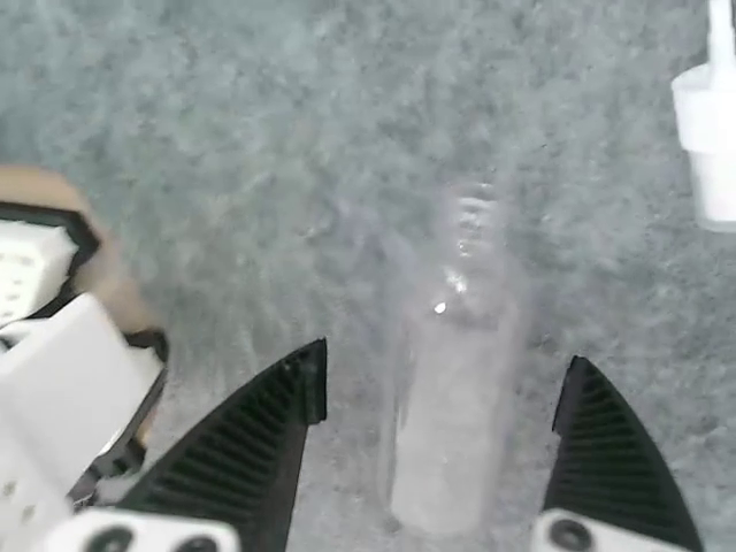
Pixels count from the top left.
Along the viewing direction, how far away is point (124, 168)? 17.6 cm
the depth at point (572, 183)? 16.0 cm
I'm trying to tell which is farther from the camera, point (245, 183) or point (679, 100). Point (245, 183)
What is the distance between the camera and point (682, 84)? 13.5 cm
